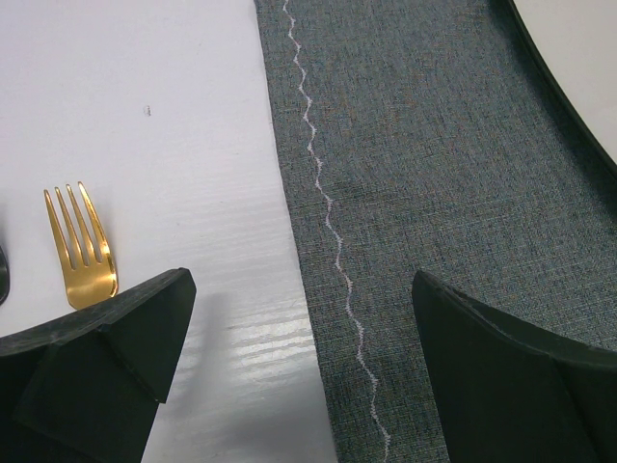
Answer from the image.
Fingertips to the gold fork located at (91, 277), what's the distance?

0.103 meters

